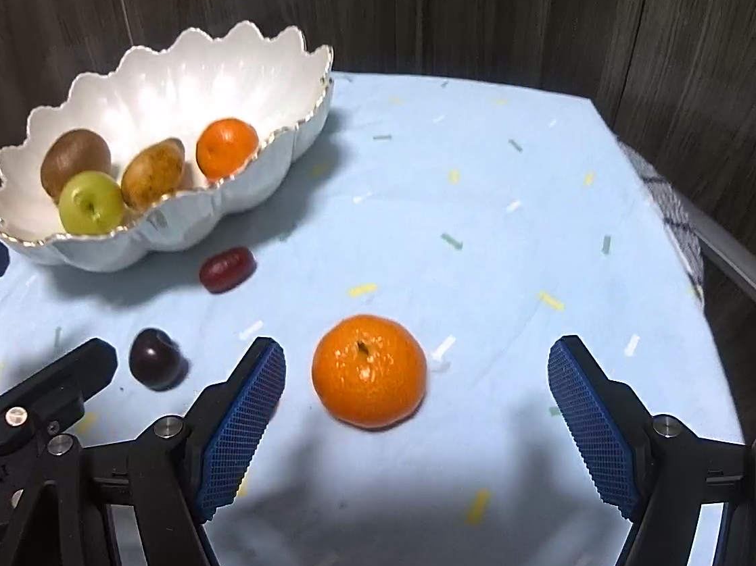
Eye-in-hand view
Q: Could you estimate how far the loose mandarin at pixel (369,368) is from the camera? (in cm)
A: 14.6
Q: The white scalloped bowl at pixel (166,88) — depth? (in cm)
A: 33.3
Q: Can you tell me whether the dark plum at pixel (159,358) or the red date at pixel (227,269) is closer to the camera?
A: dark plum
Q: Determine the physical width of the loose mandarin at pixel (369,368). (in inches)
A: 1.8
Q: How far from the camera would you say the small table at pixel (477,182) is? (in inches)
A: 10.9
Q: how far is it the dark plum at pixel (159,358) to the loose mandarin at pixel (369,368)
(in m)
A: 0.102
